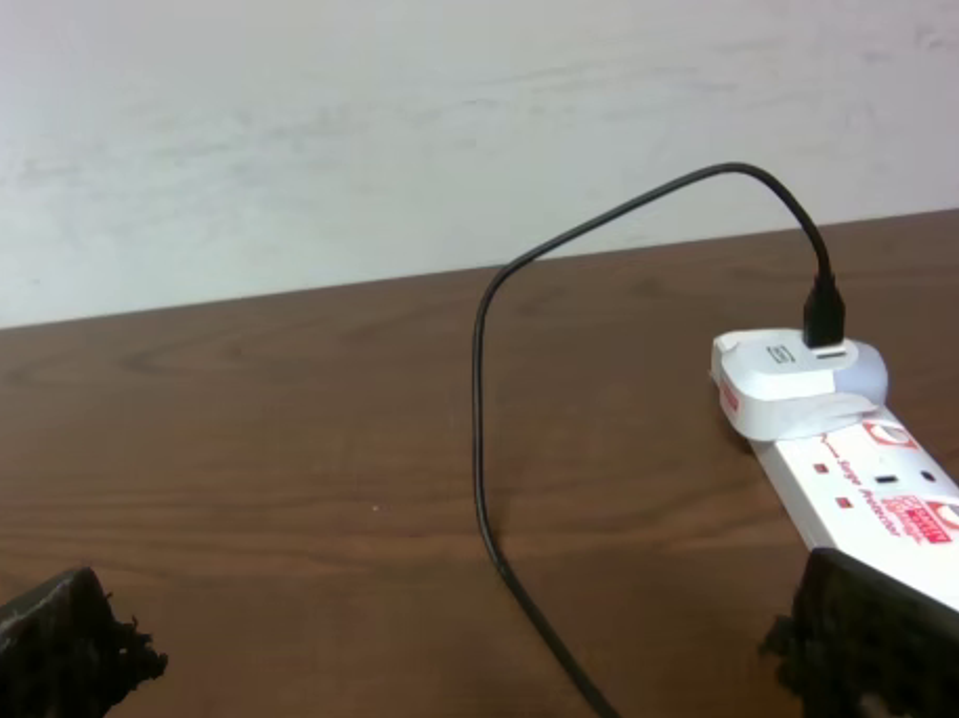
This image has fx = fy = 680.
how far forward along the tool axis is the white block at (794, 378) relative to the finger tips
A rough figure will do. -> 22 cm.
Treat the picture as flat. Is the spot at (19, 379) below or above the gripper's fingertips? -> Above.
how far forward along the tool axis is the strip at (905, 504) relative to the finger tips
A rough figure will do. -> 17 cm.
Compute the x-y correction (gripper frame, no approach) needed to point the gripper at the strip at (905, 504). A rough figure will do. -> Right 20 cm / down 10 cm.
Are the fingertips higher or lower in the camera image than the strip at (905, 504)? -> Lower.
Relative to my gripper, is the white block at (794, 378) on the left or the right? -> Right.
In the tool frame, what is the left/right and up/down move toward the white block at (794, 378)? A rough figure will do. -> Right 17 cm / down 6 cm.
